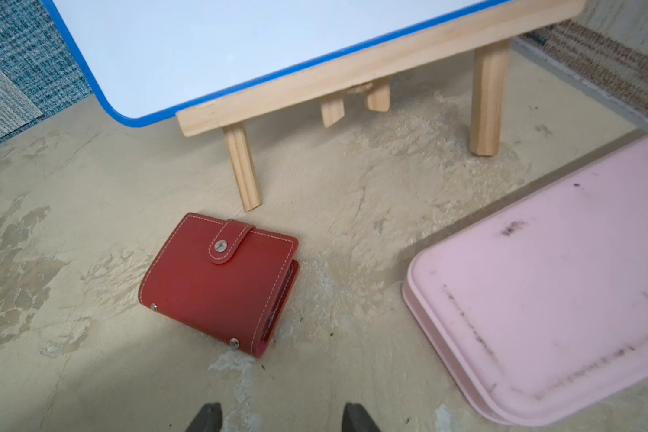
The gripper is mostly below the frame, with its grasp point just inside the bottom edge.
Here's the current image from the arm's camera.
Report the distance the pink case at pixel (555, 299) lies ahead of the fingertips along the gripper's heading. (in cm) Roughly 5.5 centimeters ahead of the tips.
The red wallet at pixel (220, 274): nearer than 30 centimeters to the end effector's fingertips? Yes.
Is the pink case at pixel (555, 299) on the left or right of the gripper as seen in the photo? That's right.
